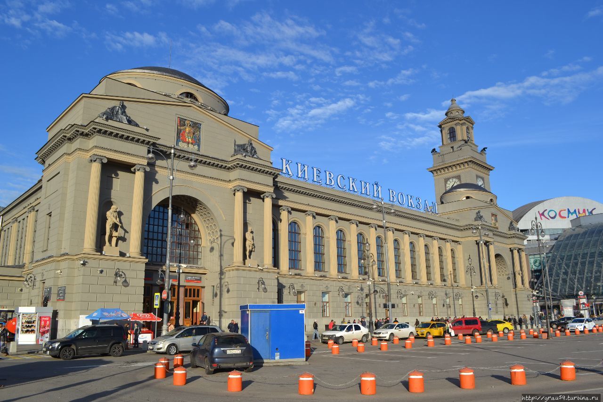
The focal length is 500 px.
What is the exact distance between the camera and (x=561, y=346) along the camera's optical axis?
30.9 m

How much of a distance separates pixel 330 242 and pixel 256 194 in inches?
495

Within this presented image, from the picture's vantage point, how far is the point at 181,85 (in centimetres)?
4544

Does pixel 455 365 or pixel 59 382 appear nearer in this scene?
pixel 59 382

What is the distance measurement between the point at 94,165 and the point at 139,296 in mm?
9415

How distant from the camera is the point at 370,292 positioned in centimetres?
4969

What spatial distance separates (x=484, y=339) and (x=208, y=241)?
972 inches

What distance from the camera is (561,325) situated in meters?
56.3

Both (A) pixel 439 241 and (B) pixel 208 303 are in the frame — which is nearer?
(B) pixel 208 303

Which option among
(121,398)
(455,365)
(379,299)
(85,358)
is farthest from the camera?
(379,299)

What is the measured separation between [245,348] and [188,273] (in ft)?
74.5

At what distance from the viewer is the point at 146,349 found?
29.8 meters

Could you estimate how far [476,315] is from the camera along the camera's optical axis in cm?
6944

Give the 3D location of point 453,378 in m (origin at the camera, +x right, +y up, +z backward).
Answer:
(5.09, -5.94, -16.67)

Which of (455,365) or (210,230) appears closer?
(455,365)

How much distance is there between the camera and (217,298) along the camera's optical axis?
40.1 meters

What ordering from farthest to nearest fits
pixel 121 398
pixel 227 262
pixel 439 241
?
pixel 439 241, pixel 227 262, pixel 121 398

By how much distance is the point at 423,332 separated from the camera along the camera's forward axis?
145 feet

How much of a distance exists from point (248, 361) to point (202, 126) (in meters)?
27.0

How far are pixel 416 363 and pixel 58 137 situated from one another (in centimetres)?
2938

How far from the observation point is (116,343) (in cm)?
2562

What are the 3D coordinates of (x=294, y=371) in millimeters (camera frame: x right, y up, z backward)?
(-271, -6739, -19703)

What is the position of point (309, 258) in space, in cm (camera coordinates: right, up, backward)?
(78, -580, -5019)
